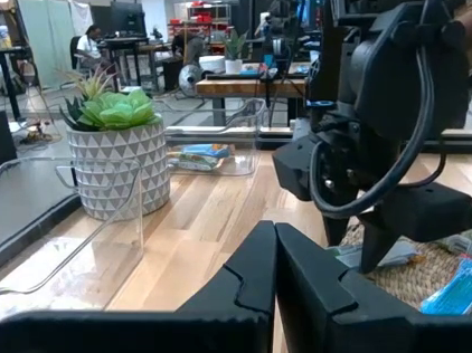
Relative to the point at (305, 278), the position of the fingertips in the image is higher.
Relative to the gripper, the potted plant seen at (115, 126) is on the left.
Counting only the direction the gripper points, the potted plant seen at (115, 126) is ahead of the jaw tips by 360 mm.
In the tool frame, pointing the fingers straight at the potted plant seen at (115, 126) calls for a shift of 178 mm left and 40 mm down.
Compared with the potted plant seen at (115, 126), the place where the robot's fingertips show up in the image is lower.
